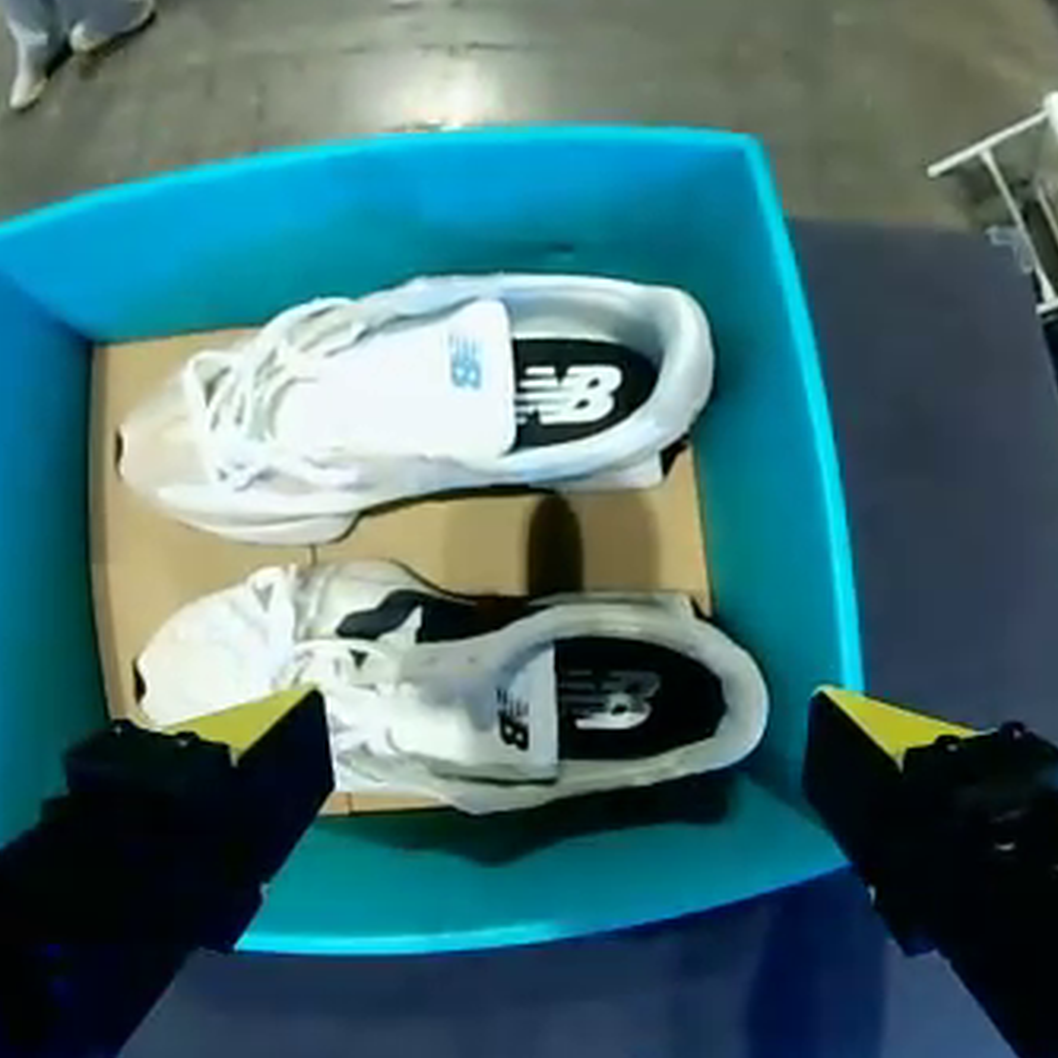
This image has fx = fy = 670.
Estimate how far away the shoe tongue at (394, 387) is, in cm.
26.4
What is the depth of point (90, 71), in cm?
117.6
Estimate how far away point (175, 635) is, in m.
0.26
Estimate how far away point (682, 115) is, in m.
1.34
